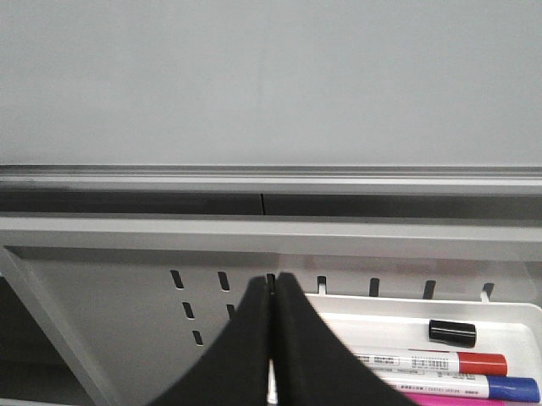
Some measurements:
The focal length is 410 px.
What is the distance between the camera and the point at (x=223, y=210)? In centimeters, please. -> 29 centimeters.
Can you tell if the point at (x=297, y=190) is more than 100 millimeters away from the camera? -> Yes.
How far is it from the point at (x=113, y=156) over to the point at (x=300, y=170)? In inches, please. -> 5 inches.
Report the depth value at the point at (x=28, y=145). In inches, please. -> 11 inches.
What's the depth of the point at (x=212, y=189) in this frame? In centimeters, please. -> 27 centimeters.
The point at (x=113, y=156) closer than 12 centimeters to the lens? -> No.
